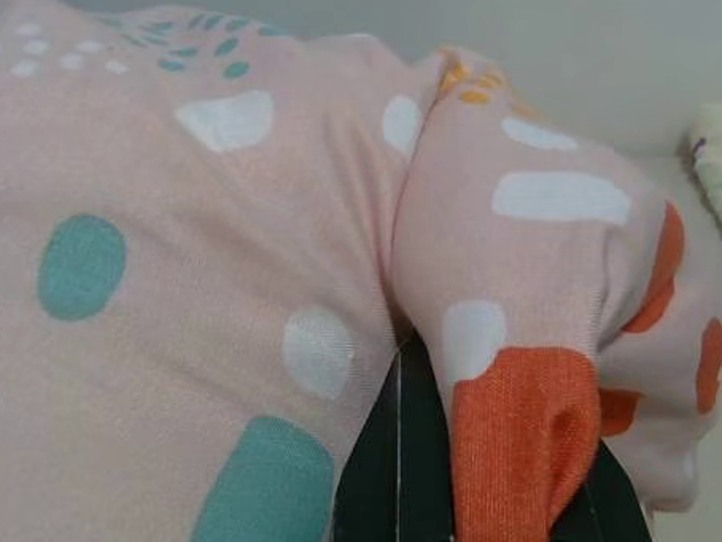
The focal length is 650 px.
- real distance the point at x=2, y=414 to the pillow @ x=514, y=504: 6.4 centimetres
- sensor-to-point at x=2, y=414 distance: 8.5 centimetres
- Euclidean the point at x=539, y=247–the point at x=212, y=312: 4.9 centimetres
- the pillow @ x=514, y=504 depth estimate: 6.4 centimetres
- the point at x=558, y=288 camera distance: 8.2 centimetres
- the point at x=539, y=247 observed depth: 8.9 centimetres
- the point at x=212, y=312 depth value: 9.8 centimetres
